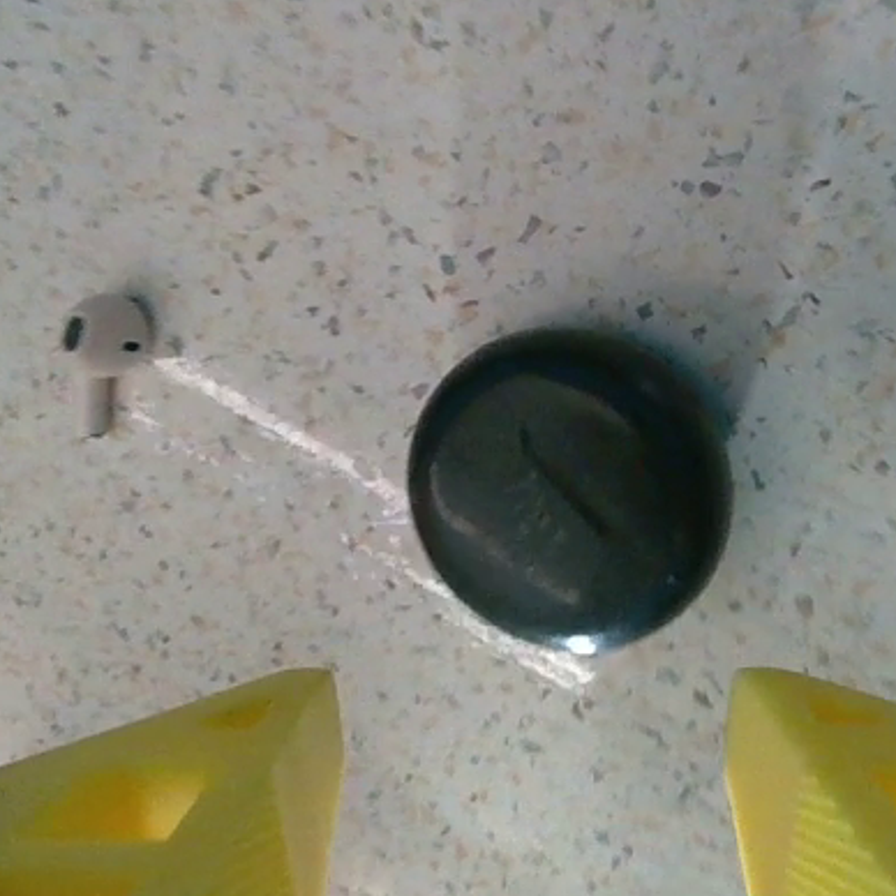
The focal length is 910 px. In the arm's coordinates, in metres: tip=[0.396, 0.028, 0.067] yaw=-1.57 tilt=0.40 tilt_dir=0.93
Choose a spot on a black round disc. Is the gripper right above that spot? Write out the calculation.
Black round disc: pixel (571, 486)
Going straight down, the gripper lands at: (613, 569)
Offset right in the image ≈ -0.006 m
Offset up in the image ≈ 0.012 m
Image right, in the arm's axes = (cos(yaw), sin(yaw)) = (cos(-1.57), sin(-1.57)) = (0.001, -1.000)
Image up, in the arm's axes = (-sin(yaw), cos(yaw)) = (1.000, 0.001)
Move = offset right × image right + offset up × image up = -0.006 × (0.001, -1.000) + 0.012 × (1.000, 0.001) = (0.012, 0.006) m
Target = tip + move = (0.396, 0.028) + (0.012, 0.006) = (0.408, 0.034) m
Length of the move = √(0.012² + 0.006²) = 0.013 m
Lined up (within 0.02 m)? 0.013 < 0.02, so yes
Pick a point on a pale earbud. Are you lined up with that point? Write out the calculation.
Pale earbud: pixel (105, 349)
Going straight down, the gripper lands at: (613, 569)
Offset right in the image ≈ -0.096 m
Offset up in the image ≈ 0.024 m
Image right, in the arm's axes = (cos(yaw), sin(yaw)) = (cos(-1.57), sin(-1.57)) = (0.001, -1.000)
Image up, in the arm's axes = (-sin(yaw), cos(yaw)) = (1.000, 0.001)
Move = offset right × image right + offset up × image up = -0.096 × (0.001, -1.000) + 0.024 × (1.000, 0.001) = (0.024, 0.096) m
Target = tip + move = (0.396, 0.028) + (0.024, 0.096) = (0.420, 0.124) m
Length of the move = √(0.024² + 0.096²) = 0.099 m
Lined up (within 0.02 m)? 0.099 ≥ 0.02, so no
